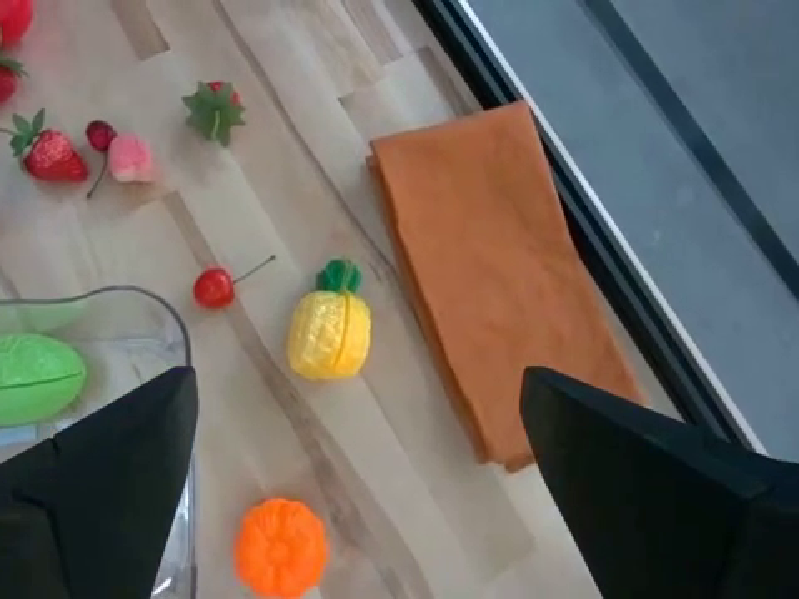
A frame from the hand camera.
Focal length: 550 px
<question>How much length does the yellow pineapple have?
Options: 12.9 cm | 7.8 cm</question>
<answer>7.8 cm</answer>
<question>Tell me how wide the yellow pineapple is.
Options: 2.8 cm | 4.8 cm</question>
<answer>4.8 cm</answer>
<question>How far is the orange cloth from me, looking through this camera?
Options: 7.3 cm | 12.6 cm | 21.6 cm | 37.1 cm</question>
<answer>37.1 cm</answer>
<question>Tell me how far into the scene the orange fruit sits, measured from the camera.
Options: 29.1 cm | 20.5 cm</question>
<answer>29.1 cm</answer>
